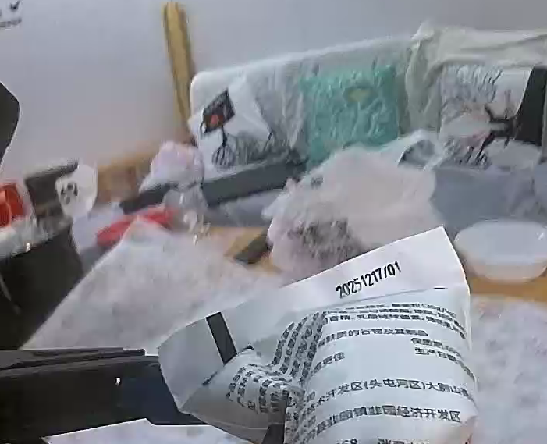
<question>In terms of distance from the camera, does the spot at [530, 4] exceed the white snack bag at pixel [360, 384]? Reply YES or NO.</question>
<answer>YES</answer>
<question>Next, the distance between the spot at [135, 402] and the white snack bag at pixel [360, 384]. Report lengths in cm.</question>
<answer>7.0</answer>
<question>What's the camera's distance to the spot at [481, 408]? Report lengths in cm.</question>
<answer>34.8</answer>
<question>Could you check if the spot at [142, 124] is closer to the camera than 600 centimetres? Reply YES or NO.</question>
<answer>YES</answer>
